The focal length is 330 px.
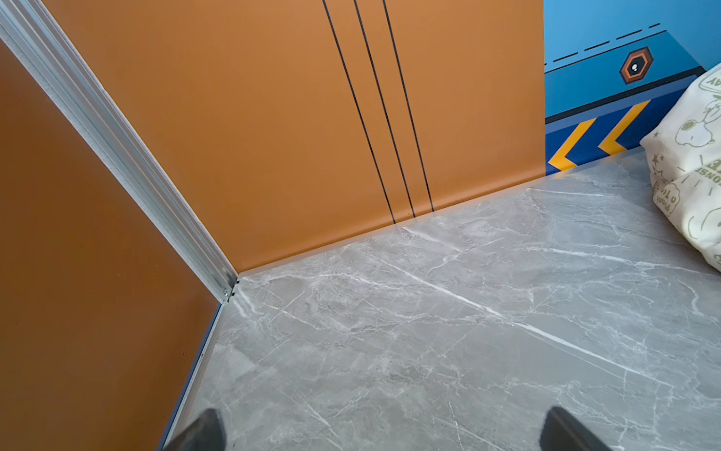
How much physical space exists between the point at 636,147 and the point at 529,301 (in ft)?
1.16

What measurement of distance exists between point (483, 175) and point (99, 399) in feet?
1.95

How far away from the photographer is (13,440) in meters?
0.31

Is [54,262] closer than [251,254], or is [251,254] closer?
[54,262]

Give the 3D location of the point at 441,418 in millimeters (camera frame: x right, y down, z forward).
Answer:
(77, 170, 296)

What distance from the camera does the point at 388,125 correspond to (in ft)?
1.67

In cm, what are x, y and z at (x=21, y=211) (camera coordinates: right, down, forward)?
(-35.4, -1.2, 37.5)

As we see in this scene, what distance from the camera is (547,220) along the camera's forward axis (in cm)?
44.1

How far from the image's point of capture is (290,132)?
0.52m

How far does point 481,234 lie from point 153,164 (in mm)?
508

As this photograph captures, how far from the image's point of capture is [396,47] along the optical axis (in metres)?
0.46

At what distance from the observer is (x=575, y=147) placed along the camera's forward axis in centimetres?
52.7

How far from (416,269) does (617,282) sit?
23.6cm

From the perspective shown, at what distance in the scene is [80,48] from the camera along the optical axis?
461mm

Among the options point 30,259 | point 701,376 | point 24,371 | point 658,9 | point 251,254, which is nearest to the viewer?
point 701,376

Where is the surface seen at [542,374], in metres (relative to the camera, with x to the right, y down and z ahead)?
(0.173, 0.132, 0.291)

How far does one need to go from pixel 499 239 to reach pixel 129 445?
0.52 metres

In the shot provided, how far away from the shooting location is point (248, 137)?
20.50 inches

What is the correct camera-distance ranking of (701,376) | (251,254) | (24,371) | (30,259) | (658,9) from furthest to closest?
(251,254), (658,9), (30,259), (24,371), (701,376)

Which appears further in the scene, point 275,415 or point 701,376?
point 275,415

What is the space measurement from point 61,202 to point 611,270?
0.64 meters

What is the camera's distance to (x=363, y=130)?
0.51 m

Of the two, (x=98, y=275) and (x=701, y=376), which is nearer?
(x=701, y=376)
